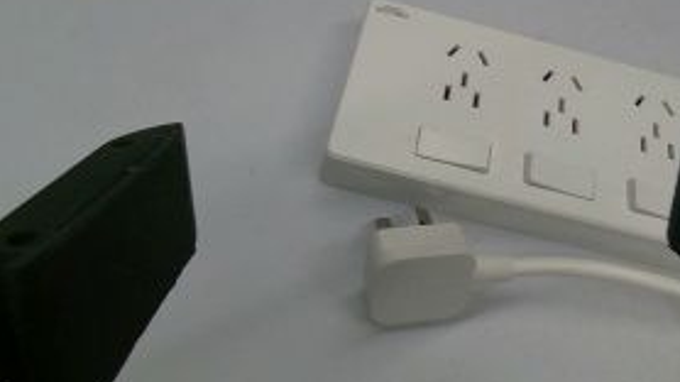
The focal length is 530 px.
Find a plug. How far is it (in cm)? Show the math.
Position in the image: (419, 275)
Opposite edges: (367, 270), (475, 261)
Size in the image = √((475 - 367)² + (270 - 261)²) = 108 px
Physical size ≈ 3.6 cm
Distance = focal length × physical size / size in the image = 530 × 3.6 / 108 = 17.7 cm
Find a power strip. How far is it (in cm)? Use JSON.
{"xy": [512, 133], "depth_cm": 21.9}
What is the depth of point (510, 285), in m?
0.213
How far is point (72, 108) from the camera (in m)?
0.220
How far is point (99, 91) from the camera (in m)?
0.226
